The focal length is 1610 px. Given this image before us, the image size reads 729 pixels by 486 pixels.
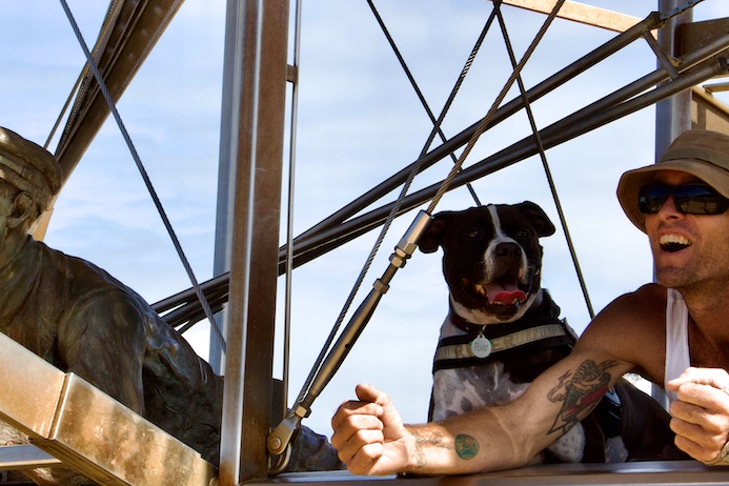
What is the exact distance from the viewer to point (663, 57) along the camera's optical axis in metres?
6.62

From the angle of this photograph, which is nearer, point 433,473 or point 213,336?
point 433,473

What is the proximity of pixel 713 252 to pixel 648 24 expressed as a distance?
2342 millimetres

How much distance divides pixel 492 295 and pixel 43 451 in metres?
1.56

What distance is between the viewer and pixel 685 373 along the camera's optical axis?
315 cm

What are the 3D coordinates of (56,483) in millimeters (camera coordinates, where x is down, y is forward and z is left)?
(648, 4364, 831)

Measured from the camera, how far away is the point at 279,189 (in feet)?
14.0

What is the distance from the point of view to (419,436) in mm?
3860

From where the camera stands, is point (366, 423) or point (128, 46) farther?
point (128, 46)

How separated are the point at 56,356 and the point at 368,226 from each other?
2470 millimetres

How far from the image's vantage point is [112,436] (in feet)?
12.5

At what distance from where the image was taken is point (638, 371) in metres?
4.53

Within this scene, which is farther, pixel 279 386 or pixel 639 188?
pixel 279 386

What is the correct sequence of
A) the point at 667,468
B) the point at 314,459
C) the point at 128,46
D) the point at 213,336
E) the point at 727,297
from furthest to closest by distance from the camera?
1. the point at 128,46
2. the point at 213,336
3. the point at 314,459
4. the point at 727,297
5. the point at 667,468

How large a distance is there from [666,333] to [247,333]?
116 centimetres

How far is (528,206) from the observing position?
5286mm

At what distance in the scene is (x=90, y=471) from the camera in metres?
3.79

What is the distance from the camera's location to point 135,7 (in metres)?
12.6

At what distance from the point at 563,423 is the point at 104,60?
9.25 m

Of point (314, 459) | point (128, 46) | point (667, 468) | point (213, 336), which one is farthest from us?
point (128, 46)

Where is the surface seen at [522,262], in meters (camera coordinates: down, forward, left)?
(0.06, 4.96, -0.49)

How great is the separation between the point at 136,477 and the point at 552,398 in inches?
45.5

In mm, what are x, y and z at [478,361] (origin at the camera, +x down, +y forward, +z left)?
(362, 4938, -347)
